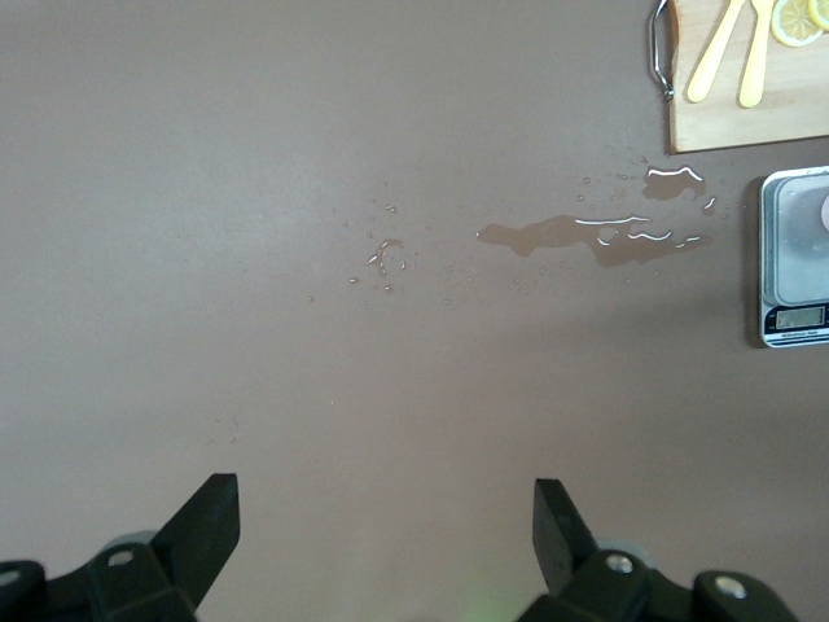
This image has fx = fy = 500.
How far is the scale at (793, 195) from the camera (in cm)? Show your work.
Real size ≈ 20.1 cm
Opposite edges: (794, 170), (794, 345)
Size in pixels = 345 - 170 = 175 px
Depth = focal length * real size / size in pixels = 500 * 20.1 / 175 = 57.4 cm
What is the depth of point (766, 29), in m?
0.530
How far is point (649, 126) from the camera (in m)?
0.567
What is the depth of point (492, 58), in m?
0.557
